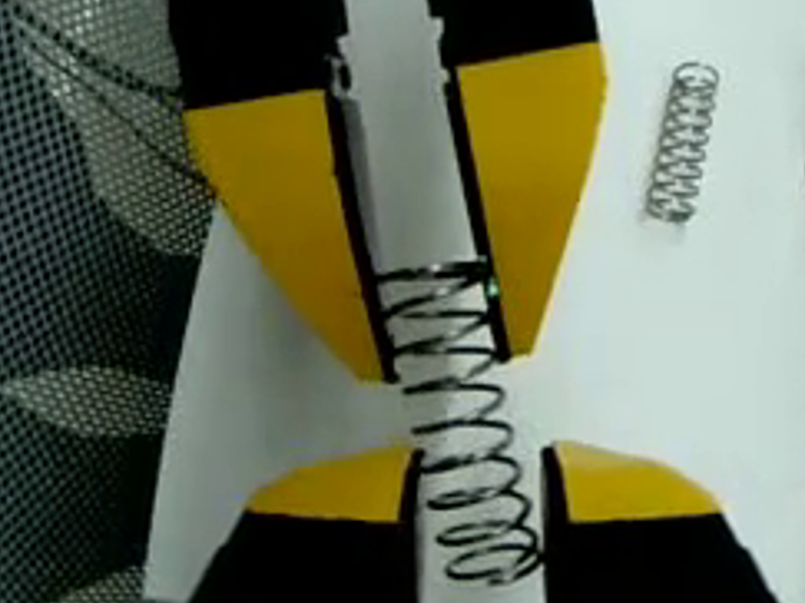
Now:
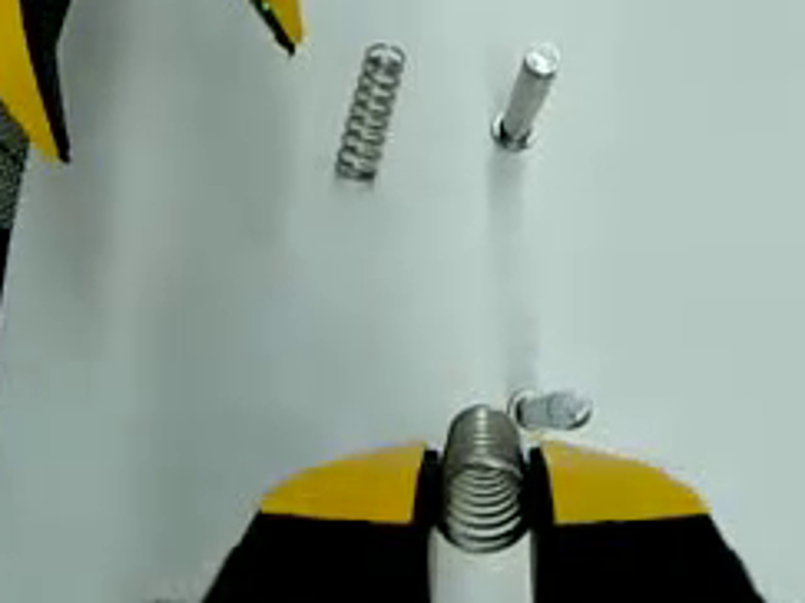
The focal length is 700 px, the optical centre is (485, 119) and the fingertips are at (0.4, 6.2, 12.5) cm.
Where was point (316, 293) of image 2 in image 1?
[621, 354]
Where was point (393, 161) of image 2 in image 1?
[708, 201]
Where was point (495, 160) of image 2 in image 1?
out of view
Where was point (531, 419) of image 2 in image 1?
out of view
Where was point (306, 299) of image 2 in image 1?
[609, 361]
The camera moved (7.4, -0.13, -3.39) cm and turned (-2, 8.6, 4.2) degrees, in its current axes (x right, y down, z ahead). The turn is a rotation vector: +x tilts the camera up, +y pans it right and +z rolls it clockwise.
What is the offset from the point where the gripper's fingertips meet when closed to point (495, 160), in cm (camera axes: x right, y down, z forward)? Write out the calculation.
In image 1: out of view, so can't triangulate
Depth ≈ 26.3 cm
Right of the camera = (x - centre x) × depth / focal length = (495 - 485) × 26.3 / 700 = 0.4 cm
Down from the camera = (y - centre y) × depth / focal length = (160 - 119) × 26.3 / 700 = 1.5 cm
From the fingertips = (right, down, depth) - fingertips = (0.4, 1.5, 26.3) - (0.4, 6.2, 12.5) = (0.0, -4.7, 13.8) cm
Is that point where the fingertips would close? no
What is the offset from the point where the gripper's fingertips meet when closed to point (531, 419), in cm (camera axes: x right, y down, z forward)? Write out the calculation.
In image 1: out of view, so can't triangulate
Depth ≈ 20.0 cm
Right of the camera ≈ 1.4 cm
Down from the camera ≈ 9.2 cm
From the fingertips = (right, down, depth) - fingertips = (1.4, 9.2, 20.0) - (0.4, 6.2, 12.5) = (1.0, 3.0, 7.5) cm
Is that point where the fingertips would close? no
